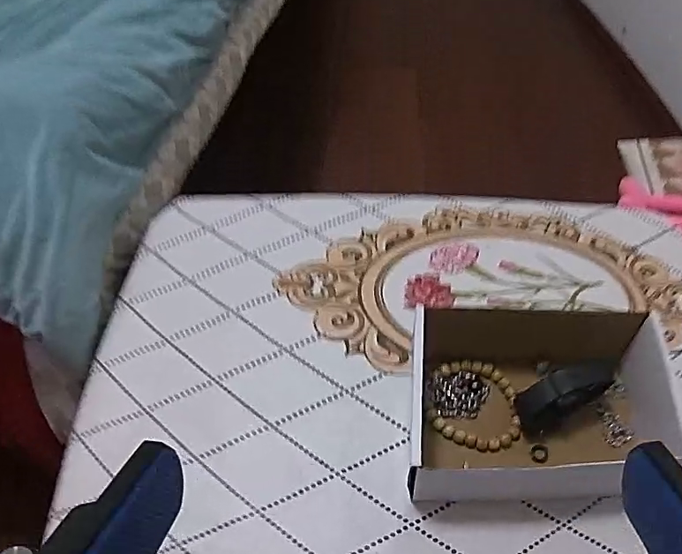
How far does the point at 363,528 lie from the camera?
336 mm

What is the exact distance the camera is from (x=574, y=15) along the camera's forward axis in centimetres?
191.6

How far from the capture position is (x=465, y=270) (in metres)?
0.480

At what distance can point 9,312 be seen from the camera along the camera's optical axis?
406 mm

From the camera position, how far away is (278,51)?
176.1 centimetres

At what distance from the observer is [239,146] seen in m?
1.387

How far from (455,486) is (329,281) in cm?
22.4

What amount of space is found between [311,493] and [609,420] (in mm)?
230

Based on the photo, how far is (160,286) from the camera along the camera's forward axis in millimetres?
490

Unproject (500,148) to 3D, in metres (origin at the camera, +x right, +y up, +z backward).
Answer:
(0.405, 0.332, -1.322)

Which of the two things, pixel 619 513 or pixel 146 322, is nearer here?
pixel 619 513

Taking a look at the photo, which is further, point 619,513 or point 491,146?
point 491,146

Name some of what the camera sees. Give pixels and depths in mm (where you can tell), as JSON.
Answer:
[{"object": "silver chain", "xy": [455, 393]}, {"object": "table", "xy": [264, 395], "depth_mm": 410}, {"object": "open white cardboard box", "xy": [520, 481], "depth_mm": 301}, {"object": "wooden bead bracelet", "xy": [491, 444]}, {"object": "black watch", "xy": [564, 391], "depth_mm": 337}]

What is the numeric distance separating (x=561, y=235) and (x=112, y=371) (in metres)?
0.435

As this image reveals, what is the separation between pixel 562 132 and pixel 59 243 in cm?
132.1

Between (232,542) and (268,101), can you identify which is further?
(268,101)

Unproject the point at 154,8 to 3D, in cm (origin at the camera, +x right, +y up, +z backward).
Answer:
(-26.9, 37.3, -66.2)

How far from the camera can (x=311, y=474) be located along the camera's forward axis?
0.365 metres
